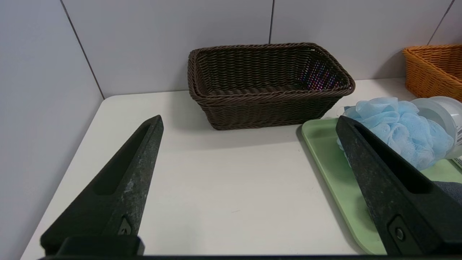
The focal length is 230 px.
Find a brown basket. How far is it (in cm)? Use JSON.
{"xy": [269, 84], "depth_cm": 57.4}
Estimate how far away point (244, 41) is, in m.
0.52
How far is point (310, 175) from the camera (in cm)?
38.2
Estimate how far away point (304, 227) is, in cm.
31.7
